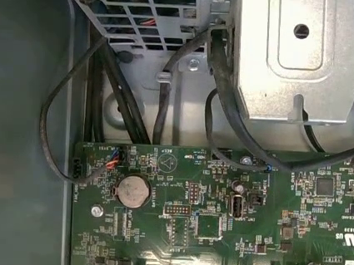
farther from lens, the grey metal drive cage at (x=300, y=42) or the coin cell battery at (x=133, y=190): coin cell battery
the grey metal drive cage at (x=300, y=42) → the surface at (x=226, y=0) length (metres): 0.038
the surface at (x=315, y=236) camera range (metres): 0.203
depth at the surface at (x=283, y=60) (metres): 0.131
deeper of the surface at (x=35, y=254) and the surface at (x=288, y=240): surface at (x=288, y=240)
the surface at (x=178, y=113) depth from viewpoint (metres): 0.230
